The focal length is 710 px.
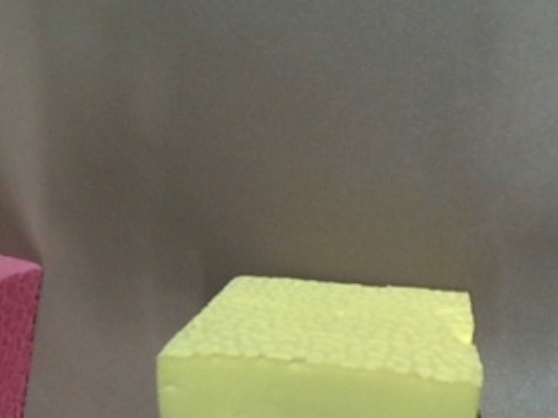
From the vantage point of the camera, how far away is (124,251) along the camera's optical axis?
19.8cm

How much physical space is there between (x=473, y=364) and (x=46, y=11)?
14.7 cm

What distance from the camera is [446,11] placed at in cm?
16.8

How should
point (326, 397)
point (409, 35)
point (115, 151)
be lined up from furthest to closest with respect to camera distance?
point (115, 151)
point (409, 35)
point (326, 397)

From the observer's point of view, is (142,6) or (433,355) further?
(142,6)

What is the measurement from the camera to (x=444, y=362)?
122 millimetres

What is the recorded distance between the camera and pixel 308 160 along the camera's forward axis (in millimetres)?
181

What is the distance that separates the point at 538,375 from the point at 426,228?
46 millimetres

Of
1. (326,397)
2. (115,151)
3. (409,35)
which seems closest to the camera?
(326,397)

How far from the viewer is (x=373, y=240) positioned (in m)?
0.178

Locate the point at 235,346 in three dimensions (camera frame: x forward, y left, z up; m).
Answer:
(0.128, 0.007, -0.024)

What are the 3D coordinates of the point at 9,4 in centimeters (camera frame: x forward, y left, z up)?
(20.1, 7.3, 5.6)

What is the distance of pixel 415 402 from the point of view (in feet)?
0.382

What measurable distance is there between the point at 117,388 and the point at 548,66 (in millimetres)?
143

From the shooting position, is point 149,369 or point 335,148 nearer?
point 335,148

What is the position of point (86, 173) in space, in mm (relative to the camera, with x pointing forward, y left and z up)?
(199, 51, 10)

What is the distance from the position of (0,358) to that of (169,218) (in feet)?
0.187

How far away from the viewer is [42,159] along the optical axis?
0.202 metres

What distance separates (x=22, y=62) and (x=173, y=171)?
2.07 inches

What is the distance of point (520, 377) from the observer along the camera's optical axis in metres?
0.170

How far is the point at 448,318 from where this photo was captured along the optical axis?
0.487 feet
